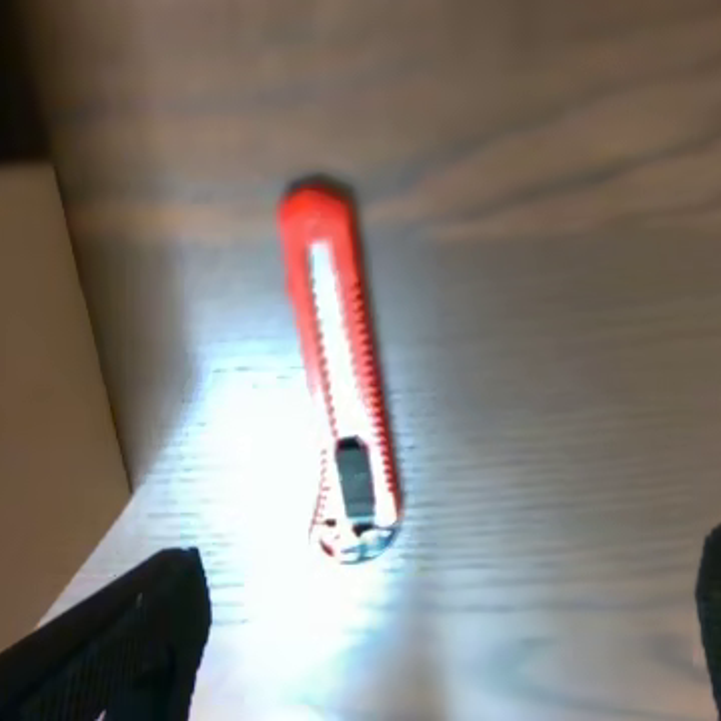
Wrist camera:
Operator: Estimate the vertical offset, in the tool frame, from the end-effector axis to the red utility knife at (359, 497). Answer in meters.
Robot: down by 0.088
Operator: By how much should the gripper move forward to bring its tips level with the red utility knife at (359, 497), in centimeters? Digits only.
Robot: 14.2
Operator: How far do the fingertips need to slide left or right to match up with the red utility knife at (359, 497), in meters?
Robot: left by 0.030
